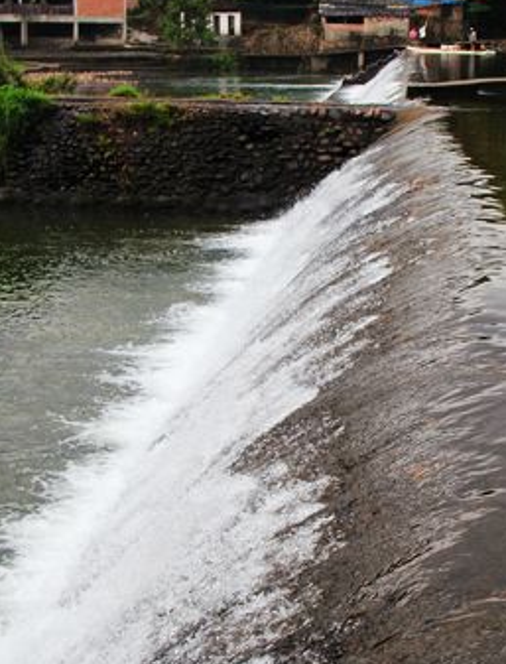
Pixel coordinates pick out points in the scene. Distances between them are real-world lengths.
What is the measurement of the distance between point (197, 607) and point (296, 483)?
812 millimetres

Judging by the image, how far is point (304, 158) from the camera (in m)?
17.4

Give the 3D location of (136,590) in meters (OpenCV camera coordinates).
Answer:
(-0.52, 1.16, 5.36)

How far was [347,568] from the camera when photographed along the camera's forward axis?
4.12 m

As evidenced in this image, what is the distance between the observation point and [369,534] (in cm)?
425

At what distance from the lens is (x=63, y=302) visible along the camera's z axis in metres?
12.7

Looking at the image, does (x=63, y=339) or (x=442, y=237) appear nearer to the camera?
(x=442, y=237)

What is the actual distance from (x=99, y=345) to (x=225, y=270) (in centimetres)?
326

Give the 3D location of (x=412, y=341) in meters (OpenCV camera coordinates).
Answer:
(0.83, 0.05, 6.10)

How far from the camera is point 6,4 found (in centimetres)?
4536

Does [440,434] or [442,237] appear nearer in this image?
[440,434]

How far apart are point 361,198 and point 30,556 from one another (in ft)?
21.6

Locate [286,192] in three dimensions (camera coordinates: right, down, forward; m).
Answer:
(0.50, -2.08, 17.47)

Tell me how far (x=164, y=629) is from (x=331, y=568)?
80 centimetres

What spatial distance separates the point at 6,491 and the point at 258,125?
1076cm

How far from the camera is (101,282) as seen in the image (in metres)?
13.6

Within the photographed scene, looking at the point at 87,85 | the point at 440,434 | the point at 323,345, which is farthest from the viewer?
the point at 87,85

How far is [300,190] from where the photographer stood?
17.4 meters

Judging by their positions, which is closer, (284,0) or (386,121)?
(386,121)

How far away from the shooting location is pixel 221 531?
515 centimetres

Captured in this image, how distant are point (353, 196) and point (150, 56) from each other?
108 feet

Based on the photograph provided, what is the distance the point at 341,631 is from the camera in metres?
3.73

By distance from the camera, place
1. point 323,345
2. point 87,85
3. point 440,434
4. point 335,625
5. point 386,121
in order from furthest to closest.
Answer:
1. point 87,85
2. point 386,121
3. point 323,345
4. point 440,434
5. point 335,625
